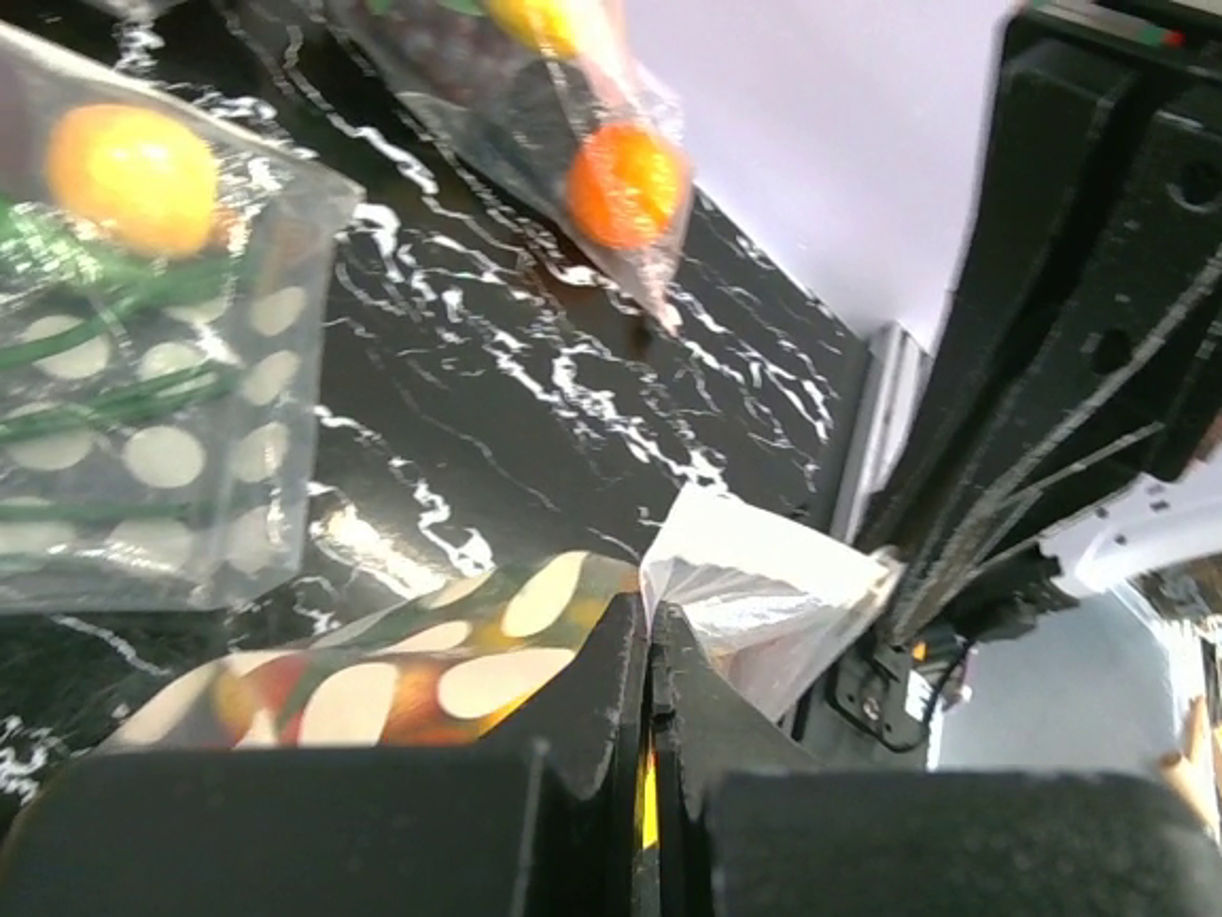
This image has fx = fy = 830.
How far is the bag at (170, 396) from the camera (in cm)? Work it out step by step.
Actual size ≈ 21.9 cm
Edge pixels: (170, 100), (170, 610)
Size in pixels = 610 - 100 = 510 px
Distance = focal length · actual size / size in pixels = 830 · 21.9 / 510 = 35.6 cm
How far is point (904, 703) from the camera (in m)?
0.597
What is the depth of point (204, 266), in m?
0.370
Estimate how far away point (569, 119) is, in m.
0.483
